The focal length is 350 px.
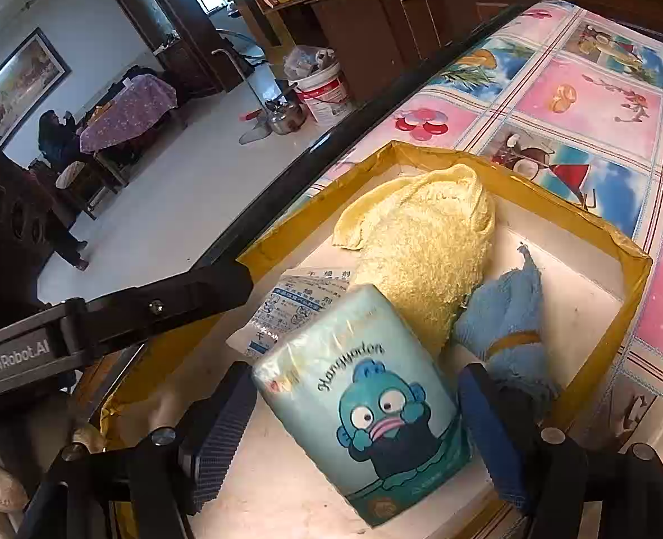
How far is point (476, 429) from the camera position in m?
0.089

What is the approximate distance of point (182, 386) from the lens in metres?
0.222

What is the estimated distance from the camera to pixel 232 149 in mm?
2223

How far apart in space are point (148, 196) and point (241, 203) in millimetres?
1266

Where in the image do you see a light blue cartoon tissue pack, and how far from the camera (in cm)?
[369, 406], 10.9 cm

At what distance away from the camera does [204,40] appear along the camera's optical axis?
2.790 meters

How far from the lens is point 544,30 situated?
11.30 inches

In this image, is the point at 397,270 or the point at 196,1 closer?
the point at 397,270

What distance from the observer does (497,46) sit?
29.1 cm

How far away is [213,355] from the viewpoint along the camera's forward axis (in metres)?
0.226

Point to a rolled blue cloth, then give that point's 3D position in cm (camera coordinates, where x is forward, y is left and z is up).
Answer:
(509, 333), at (13.0, -7.4, -2.7)

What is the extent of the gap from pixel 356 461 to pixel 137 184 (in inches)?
132.11

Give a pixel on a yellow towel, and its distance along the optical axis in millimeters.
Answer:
(430, 237), 153 millimeters

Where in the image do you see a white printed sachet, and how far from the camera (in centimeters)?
(284, 305), 18.3 centimeters

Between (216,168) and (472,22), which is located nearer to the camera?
(472,22)

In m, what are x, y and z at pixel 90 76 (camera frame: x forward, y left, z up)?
(3.210, 3.259, 2.557)

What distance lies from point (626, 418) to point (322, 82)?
1854 millimetres

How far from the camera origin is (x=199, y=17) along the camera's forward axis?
261.6 centimetres

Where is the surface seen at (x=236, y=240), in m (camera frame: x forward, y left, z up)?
(0.294, 0.084, 0.025)

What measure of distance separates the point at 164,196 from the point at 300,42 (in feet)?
4.744
